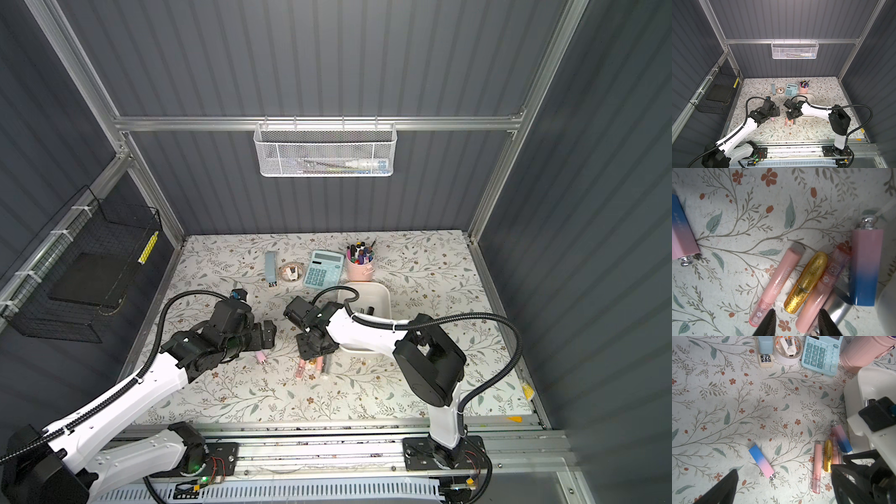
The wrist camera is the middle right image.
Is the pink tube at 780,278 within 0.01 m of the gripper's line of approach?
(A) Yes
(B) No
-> B
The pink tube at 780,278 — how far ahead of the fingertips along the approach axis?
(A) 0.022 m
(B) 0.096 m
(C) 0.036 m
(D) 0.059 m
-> C
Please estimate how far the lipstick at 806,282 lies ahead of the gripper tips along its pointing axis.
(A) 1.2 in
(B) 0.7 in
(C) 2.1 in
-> A
